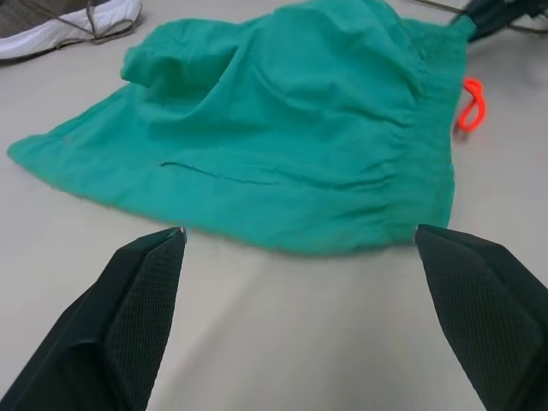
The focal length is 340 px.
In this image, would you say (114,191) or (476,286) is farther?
(114,191)

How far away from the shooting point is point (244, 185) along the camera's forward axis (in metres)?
0.230

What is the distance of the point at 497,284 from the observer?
6.5cm

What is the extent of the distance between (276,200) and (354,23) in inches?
5.60

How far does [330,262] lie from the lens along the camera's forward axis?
0.619 ft

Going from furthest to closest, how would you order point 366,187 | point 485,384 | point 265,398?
point 366,187
point 265,398
point 485,384

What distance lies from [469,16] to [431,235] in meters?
0.304

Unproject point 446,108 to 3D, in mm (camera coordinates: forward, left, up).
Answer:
(254, -131, 75)

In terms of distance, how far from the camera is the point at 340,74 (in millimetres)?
250

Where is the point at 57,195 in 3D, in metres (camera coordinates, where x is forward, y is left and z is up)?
(0.264, 0.171, 0.009)

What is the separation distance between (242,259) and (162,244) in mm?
116

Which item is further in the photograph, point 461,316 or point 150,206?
point 150,206

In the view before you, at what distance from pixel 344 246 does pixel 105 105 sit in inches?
10.99

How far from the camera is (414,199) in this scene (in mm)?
204

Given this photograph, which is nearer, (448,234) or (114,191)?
(448,234)

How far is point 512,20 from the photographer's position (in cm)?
28.9

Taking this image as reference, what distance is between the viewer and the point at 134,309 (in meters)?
0.066

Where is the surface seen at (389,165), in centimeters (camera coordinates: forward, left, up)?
(22.4, -7.6, 2.8)

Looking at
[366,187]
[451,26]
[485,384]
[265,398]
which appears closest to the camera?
[485,384]

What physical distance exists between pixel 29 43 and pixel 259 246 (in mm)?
473

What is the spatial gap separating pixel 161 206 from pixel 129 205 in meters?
0.025

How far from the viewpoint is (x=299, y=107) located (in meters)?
0.248

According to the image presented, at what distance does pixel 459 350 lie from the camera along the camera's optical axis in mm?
79
